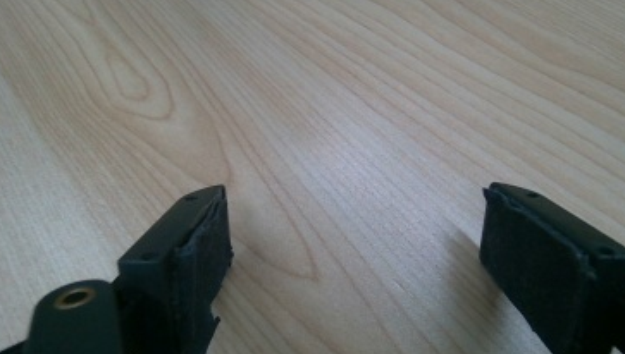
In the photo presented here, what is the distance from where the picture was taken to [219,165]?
0.121 m

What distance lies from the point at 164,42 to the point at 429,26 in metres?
0.108

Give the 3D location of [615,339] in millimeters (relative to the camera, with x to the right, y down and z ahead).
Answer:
(52, 28, 61)

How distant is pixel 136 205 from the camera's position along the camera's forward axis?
11.5cm

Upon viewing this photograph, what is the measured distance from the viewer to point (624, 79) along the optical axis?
13.6 centimetres

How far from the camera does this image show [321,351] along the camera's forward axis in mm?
92

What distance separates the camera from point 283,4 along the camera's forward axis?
16.3 cm

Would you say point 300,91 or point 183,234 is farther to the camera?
point 300,91

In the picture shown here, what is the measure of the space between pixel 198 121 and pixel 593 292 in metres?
0.118

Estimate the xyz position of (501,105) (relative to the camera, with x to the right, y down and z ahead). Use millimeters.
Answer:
(68, -25, 131)

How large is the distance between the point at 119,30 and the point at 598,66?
0.191 m

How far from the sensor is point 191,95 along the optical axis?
0.137 metres

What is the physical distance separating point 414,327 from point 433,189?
0.137ft

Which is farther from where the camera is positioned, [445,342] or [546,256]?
[445,342]

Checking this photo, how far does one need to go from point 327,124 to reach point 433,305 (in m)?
0.066

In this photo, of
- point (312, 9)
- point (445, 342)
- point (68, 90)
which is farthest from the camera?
point (312, 9)

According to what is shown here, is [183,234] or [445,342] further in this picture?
[445,342]

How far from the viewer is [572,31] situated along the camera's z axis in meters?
0.150

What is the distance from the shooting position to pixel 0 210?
11.5cm

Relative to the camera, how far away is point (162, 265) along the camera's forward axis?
0.061 metres

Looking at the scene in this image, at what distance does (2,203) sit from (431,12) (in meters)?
0.170

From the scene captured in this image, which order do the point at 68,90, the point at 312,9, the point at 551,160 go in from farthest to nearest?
the point at 312,9 → the point at 68,90 → the point at 551,160

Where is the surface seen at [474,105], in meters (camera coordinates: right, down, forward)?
(0.058, -0.025, 0.131)
